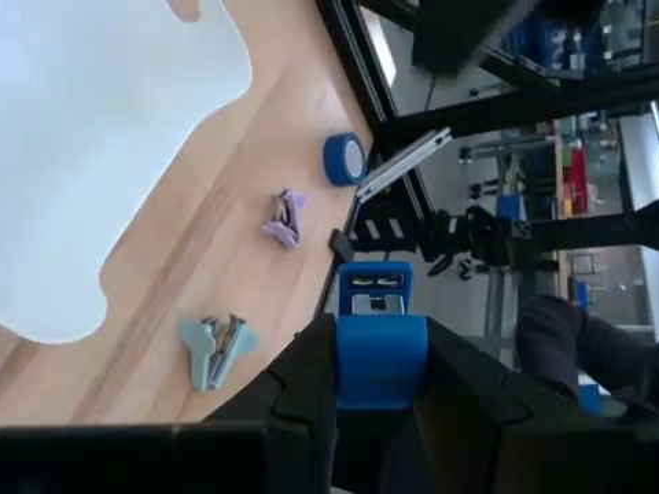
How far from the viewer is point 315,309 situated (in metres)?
0.469

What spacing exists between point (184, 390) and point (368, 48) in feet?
1.564

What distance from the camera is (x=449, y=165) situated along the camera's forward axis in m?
3.921

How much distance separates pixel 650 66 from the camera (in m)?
0.478

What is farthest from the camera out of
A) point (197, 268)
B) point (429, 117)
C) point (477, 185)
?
point (477, 185)

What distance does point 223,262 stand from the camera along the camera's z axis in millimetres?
350

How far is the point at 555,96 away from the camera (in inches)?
20.35

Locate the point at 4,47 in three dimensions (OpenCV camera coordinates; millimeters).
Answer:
(-161, -99, 219)

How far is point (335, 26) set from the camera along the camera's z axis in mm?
525

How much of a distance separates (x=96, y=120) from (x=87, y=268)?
0.112 m

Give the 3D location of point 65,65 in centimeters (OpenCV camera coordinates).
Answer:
(-14.7, -10.1, 24.6)

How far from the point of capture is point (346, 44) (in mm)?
539

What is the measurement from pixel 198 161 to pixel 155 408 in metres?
0.176

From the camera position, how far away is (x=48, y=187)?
0.767 feet

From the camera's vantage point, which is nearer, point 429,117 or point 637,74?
point 637,74

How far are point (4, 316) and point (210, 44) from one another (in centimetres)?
18.4

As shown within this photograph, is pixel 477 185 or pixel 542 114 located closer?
pixel 542 114

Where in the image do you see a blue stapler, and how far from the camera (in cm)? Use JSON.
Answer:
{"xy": [376, 297], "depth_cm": 10.3}
